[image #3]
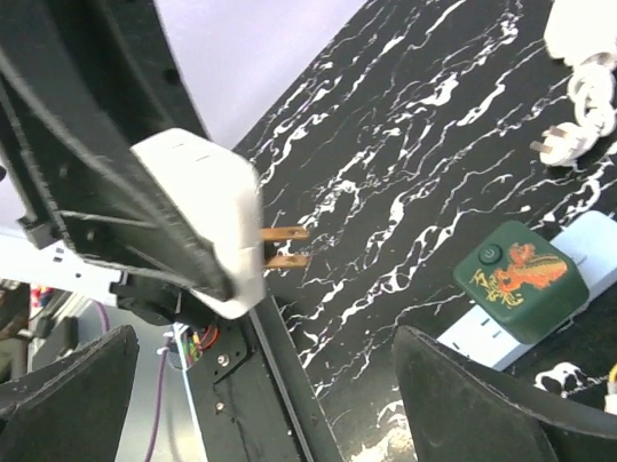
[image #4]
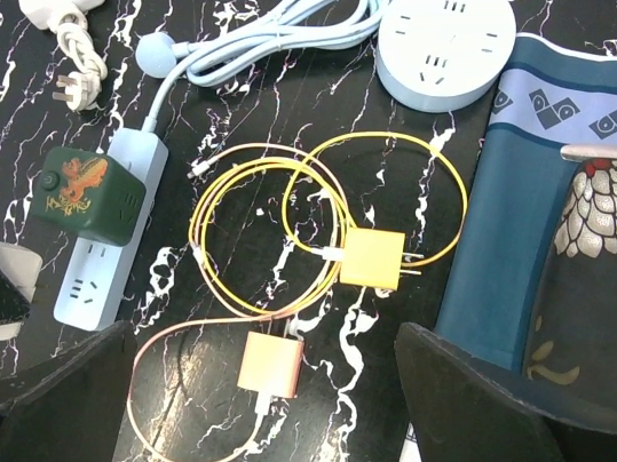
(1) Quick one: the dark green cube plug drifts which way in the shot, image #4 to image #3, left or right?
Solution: right
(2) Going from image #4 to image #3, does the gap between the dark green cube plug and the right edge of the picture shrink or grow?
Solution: shrink
